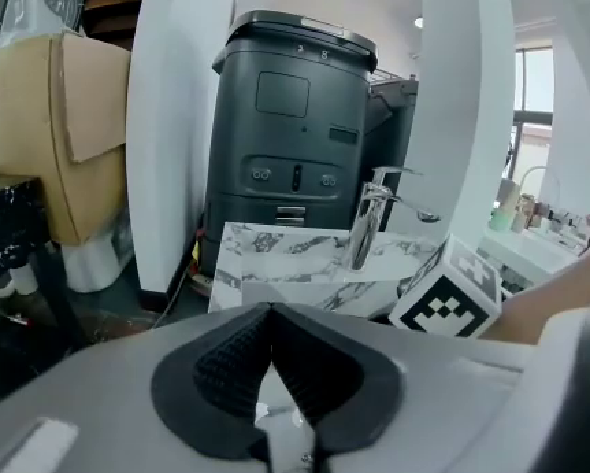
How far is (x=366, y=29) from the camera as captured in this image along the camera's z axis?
339.9 centimetres

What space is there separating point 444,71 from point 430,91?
0.237 feet

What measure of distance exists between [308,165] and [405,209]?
35.0 centimetres

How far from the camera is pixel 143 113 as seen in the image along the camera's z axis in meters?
0.391

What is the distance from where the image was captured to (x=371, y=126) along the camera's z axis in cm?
91.2

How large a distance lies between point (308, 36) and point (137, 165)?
621mm

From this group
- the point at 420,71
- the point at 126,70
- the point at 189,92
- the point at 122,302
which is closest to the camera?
the point at 126,70

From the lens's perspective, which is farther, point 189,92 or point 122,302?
point 122,302

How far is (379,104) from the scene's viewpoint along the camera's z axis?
2.748 feet

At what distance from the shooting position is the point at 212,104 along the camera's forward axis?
1001 mm

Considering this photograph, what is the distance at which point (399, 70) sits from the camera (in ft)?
13.000

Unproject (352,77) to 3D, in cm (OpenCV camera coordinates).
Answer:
(20.3, -51.2, 55.2)

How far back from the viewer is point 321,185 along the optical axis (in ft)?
2.241

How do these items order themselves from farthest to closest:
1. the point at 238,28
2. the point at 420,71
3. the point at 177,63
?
the point at 420,71 > the point at 177,63 > the point at 238,28

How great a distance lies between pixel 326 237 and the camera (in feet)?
1.229

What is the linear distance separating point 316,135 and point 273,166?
0.173 meters

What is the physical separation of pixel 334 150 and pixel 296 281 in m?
0.505

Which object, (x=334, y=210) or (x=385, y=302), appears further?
(x=334, y=210)

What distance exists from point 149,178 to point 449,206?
2.658 feet

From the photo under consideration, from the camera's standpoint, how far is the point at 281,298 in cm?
31.0

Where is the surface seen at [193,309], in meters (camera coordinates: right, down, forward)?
(-0.375, 0.285, 0.720)

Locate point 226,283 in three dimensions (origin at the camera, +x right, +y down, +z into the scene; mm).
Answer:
(-71, 51, 211)

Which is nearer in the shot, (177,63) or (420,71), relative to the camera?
(177,63)
